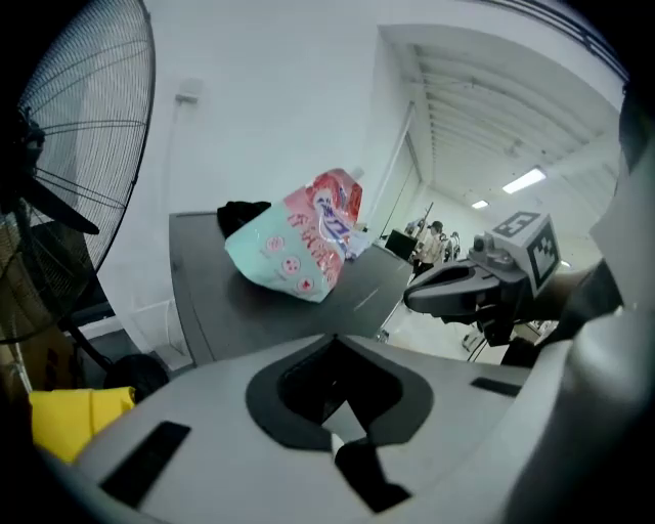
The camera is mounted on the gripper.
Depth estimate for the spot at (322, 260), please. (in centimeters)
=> about 21.7 centimeters
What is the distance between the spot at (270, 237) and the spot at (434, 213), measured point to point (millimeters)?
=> about 5027 millimeters
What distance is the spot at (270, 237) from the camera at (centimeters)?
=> about 18.7 centimeters
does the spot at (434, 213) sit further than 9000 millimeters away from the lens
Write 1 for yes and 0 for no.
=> 0
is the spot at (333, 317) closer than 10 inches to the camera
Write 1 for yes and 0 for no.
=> 1
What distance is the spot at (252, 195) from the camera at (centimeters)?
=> about 70.0 centimeters
